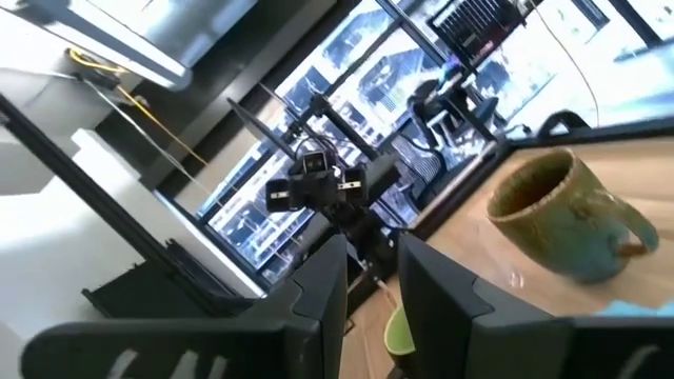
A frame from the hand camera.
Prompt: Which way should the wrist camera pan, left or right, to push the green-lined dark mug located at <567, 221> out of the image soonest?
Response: left

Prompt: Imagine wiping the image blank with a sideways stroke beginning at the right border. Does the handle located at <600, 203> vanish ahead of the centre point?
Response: yes

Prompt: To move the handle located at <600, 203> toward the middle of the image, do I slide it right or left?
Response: left

